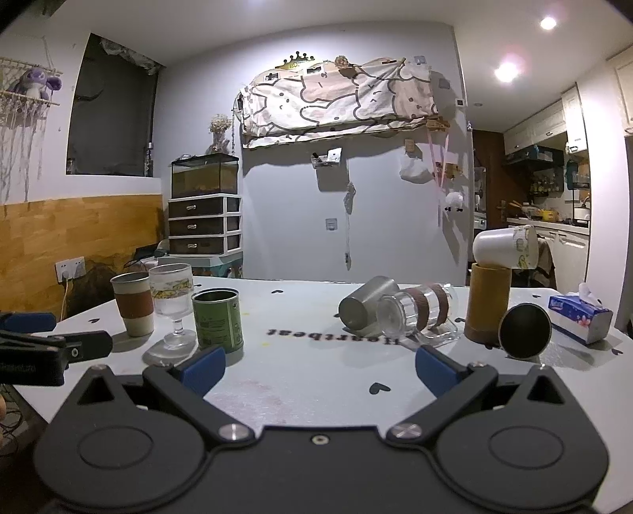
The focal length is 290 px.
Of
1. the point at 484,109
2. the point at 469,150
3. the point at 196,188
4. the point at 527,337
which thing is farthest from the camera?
the point at 484,109

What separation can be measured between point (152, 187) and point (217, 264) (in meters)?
0.691

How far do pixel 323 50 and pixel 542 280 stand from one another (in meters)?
1.519

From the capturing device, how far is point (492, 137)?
2710 mm

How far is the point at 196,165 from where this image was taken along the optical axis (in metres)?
1.219

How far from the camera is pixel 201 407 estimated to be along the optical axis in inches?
2.54

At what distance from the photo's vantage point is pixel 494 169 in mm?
2787

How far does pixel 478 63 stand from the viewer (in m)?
1.350

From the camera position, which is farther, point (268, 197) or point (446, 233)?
point (268, 197)

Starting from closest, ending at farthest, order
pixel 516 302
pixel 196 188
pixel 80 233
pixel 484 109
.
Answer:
pixel 516 302 < pixel 80 233 < pixel 196 188 < pixel 484 109

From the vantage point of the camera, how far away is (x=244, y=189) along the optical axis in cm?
137.4

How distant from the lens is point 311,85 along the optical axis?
1.176m

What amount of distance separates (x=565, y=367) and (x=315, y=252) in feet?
3.835

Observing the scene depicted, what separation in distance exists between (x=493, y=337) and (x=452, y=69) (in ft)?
4.233

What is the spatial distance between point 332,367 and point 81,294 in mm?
1055

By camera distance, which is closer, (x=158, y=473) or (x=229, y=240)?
(x=158, y=473)

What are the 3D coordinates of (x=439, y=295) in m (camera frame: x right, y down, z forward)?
(0.182, 0.033, 0.437)

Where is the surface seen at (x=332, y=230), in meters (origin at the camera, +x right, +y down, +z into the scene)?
(0.041, -0.202, 1.334)

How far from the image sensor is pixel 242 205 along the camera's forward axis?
4.570ft

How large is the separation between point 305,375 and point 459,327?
0.279 metres

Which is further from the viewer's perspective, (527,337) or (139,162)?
(139,162)

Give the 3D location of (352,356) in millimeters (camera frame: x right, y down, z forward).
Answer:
(40, 110, 389)

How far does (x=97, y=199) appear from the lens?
1020 mm
